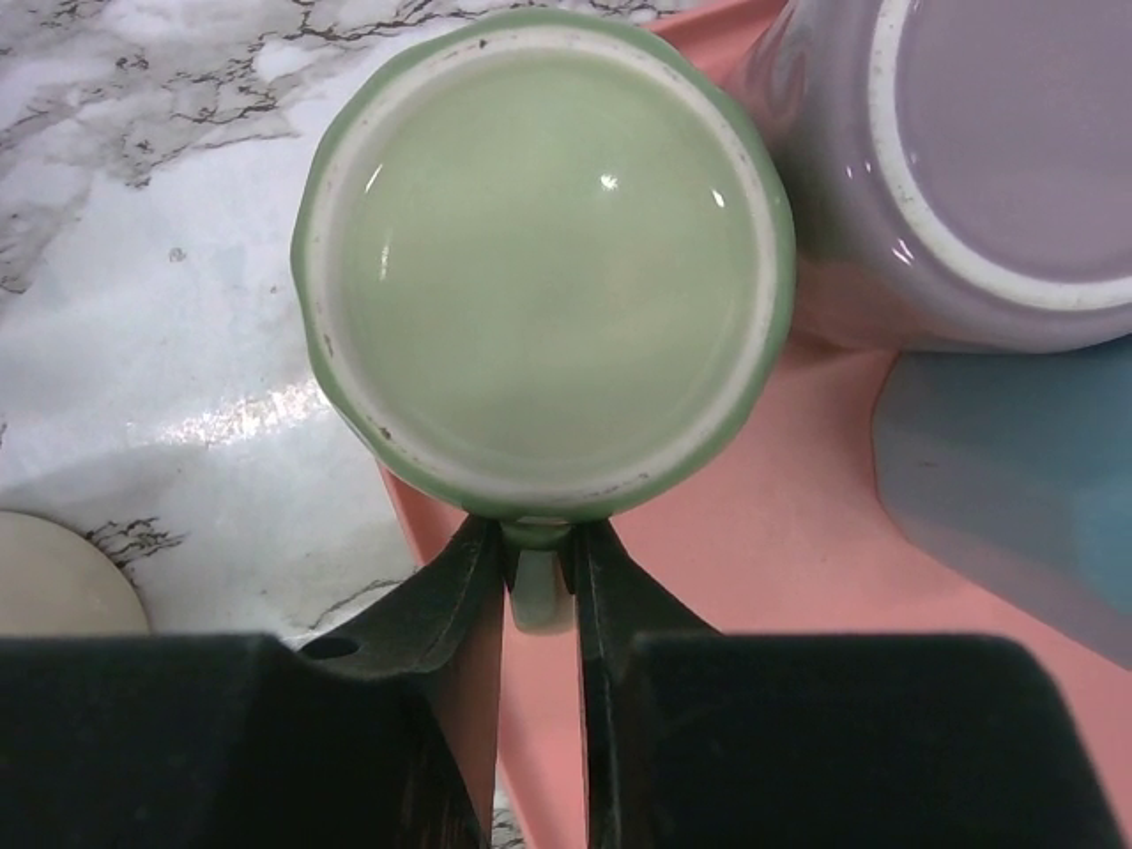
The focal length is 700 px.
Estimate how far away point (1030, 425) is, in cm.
13.4
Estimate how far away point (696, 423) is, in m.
0.10
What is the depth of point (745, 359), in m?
0.10
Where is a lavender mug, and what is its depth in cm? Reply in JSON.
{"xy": [991, 158], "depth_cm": 10.5}
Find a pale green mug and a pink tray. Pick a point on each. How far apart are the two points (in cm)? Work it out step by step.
Pale green mug: pixel (542, 259), depth ≈ 10.3 cm
Pink tray: pixel (796, 602), depth ≈ 20.8 cm
Gap across the image ≈ 10.6 cm
Depth gap = 20.8 - 10.3 = 10.5 cm
Straight-line distance = √(gap across the image² + depth gap²) = √(10.6² + 10.5²) = 14.9 cm
